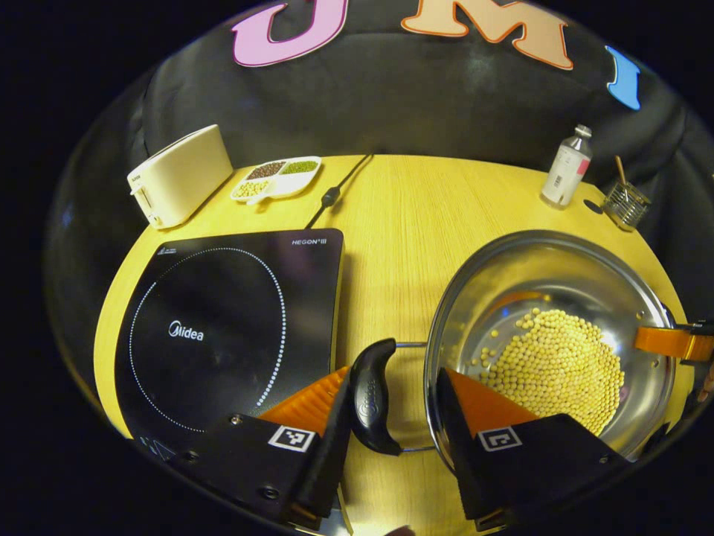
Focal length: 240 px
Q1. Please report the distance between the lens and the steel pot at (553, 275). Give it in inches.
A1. 6.4 inches.

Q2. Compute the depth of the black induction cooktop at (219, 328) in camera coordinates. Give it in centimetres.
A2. 17.0 centimetres.

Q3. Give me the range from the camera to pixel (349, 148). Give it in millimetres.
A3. 458 millimetres.

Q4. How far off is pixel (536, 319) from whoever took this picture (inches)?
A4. 6.6 inches.

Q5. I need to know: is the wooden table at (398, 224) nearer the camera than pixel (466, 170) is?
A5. Yes.

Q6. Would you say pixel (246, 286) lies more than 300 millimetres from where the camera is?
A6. No.

